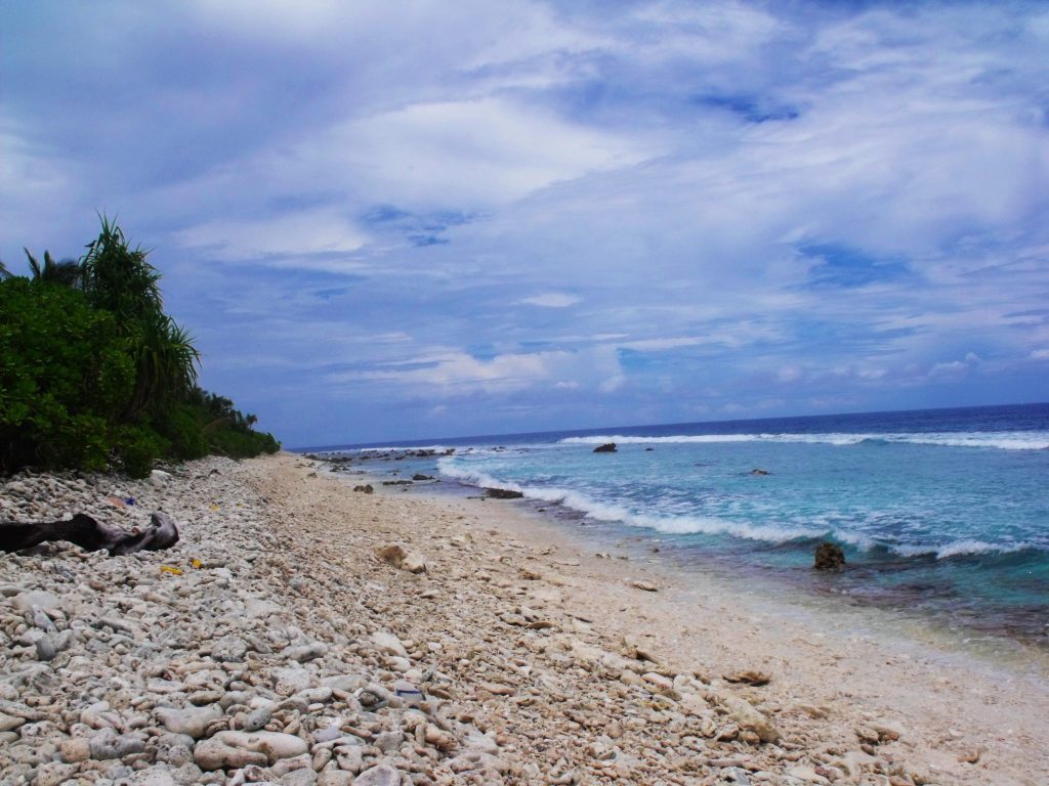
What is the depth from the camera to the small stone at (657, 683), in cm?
661.7
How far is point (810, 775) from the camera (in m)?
5.055
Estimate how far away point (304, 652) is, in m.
4.922
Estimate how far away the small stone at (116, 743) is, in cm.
336.4
